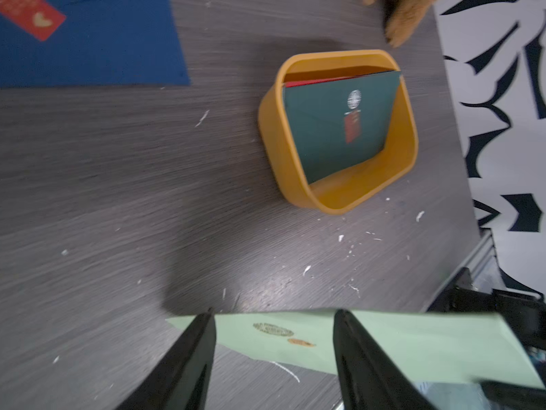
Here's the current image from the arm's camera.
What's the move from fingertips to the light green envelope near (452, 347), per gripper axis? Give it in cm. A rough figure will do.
9 to the right, 2 down, 0 forward

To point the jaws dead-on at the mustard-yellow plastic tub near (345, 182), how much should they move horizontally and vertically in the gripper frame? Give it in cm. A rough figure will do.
11 to the right, 4 down

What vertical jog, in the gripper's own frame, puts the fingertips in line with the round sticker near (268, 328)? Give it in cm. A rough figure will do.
4 down

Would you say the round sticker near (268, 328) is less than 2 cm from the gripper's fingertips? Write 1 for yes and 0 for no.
0

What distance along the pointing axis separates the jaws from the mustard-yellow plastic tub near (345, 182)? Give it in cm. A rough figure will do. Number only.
24

